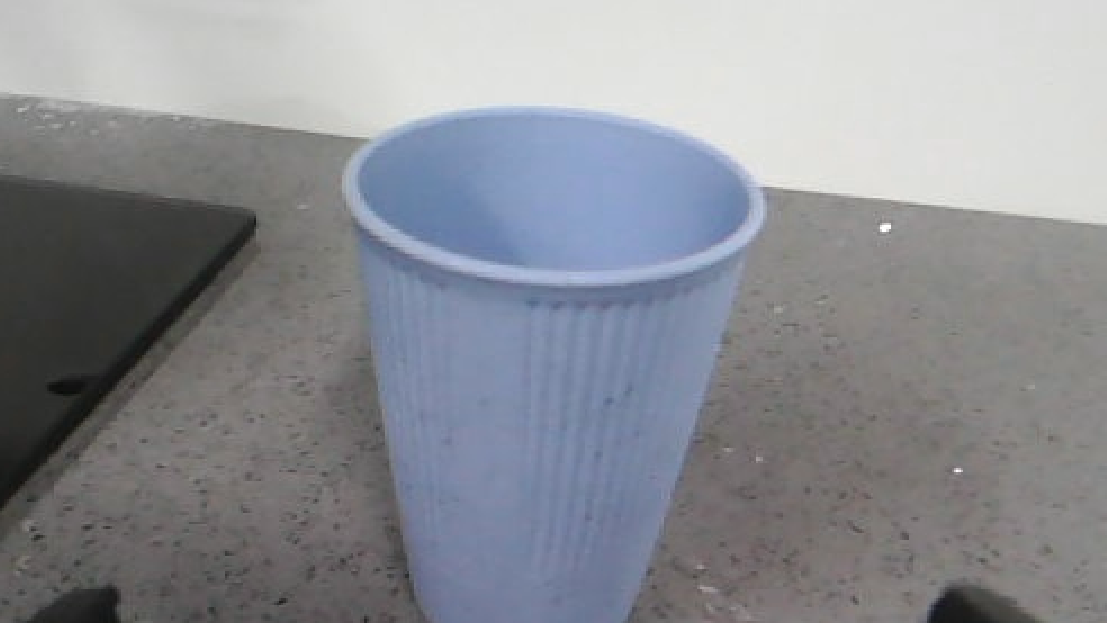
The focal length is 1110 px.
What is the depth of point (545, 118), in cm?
24.9
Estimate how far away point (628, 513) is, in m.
0.22
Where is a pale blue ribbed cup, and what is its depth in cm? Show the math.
Position in the image: (502, 217)
Opposite edges: (539, 108), (625, 621)
Apparent size = √((625 − 539)² + (621 − 108)²) = 520 px
Real size ≈ 11.9 cm
Distance = focal length × real size / apparent size = 1110 × 11.9 / 520 = 25.4 cm
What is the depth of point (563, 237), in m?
0.25
